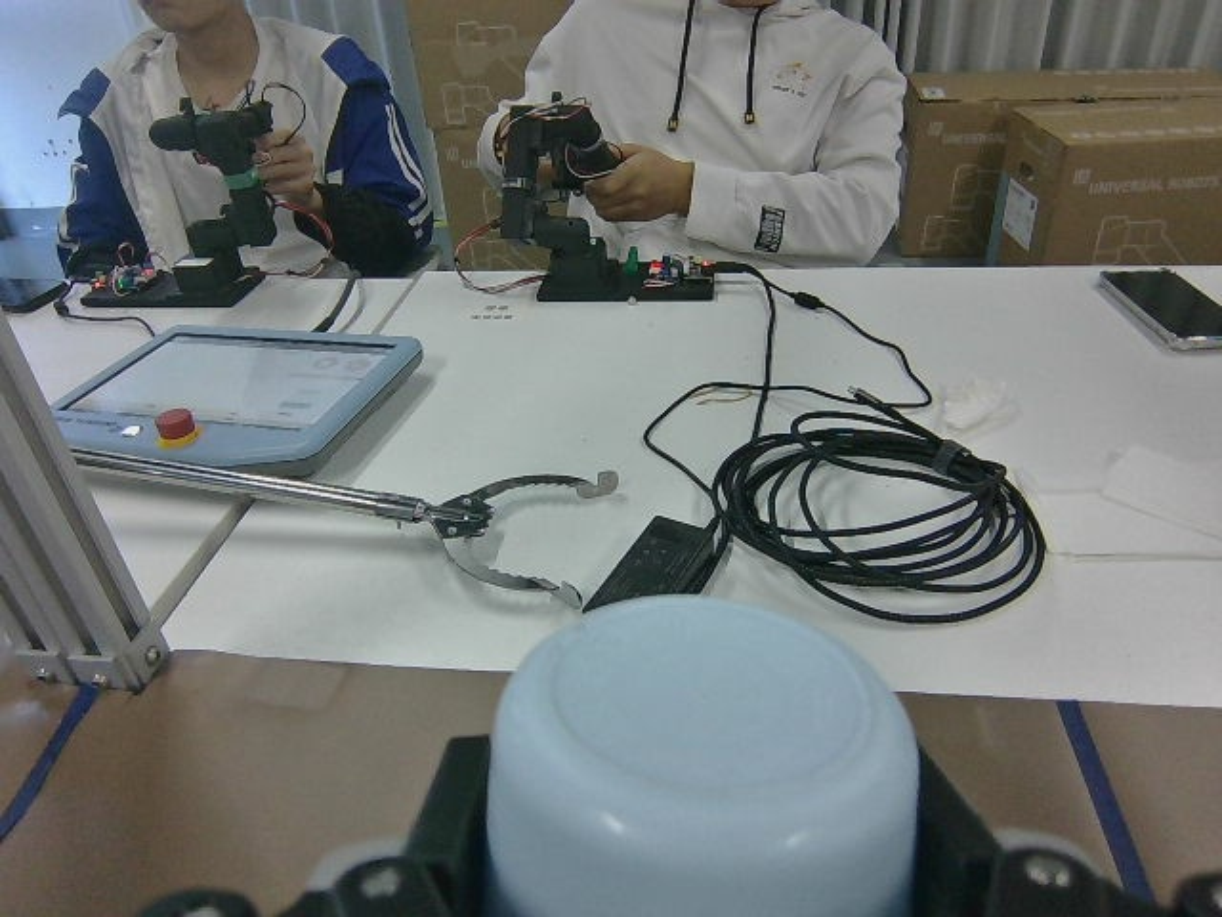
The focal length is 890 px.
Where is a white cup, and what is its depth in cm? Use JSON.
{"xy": [701, 759], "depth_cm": 10.8}
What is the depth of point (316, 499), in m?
0.662
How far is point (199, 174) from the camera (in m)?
1.297
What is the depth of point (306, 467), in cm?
71.3
